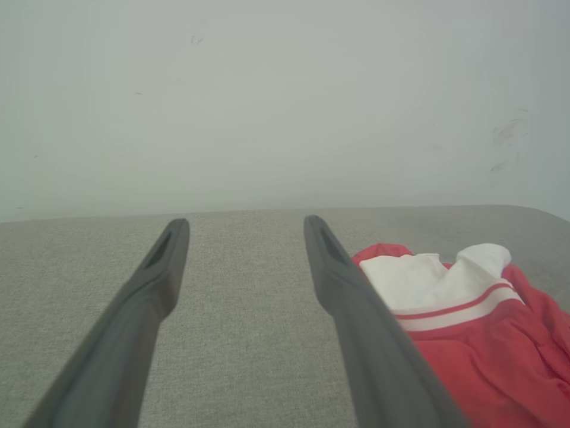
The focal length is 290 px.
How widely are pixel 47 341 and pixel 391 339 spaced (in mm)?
288

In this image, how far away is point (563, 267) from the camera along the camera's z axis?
0.406 metres

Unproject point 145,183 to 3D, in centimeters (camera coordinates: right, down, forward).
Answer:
(-29.0, -6.2, 57.5)

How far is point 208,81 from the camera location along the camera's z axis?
1.691 feet

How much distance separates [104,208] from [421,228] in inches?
23.68

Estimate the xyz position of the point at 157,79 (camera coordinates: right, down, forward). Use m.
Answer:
(-0.230, -0.241, 0.492)

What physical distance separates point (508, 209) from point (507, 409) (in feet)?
1.779

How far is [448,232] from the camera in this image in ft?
1.503

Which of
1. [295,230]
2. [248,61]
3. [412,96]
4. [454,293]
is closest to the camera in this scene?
[454,293]

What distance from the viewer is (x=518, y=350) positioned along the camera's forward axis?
17.8 cm

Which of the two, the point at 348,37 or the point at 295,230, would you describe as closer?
the point at 295,230

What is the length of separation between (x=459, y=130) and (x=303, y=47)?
42.1 centimetres

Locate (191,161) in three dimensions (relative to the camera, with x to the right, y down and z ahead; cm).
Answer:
(-19.2, -10.8, 57.6)

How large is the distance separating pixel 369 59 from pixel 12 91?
65.8 cm

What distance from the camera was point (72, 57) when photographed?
444 millimetres

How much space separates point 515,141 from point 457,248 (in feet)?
1.732

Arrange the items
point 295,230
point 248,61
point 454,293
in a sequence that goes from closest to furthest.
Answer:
1. point 454,293
2. point 295,230
3. point 248,61

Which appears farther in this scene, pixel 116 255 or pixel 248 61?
pixel 248 61

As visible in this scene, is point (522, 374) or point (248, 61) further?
point (248, 61)

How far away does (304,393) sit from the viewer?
0.720 ft

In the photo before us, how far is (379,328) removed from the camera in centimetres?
6.6

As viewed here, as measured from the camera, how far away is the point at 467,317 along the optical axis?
219 mm

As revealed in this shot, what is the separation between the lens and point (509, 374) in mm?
174
